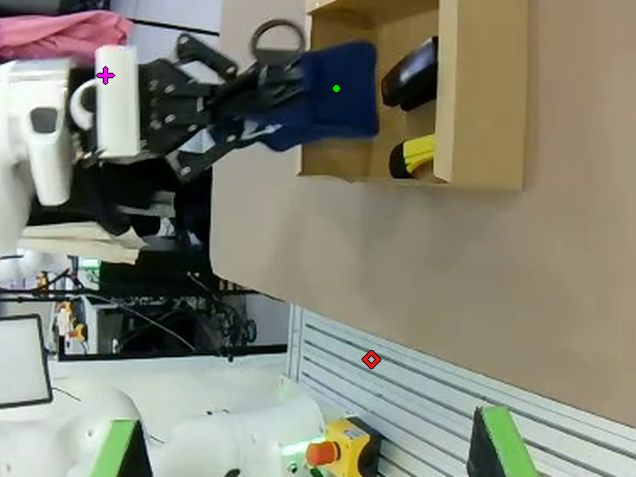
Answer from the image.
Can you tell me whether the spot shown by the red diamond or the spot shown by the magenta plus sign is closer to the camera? spot shown by the magenta plus sign
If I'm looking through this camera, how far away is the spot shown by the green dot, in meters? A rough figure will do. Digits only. 0.46
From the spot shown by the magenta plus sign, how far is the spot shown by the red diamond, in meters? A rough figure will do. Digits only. 0.63
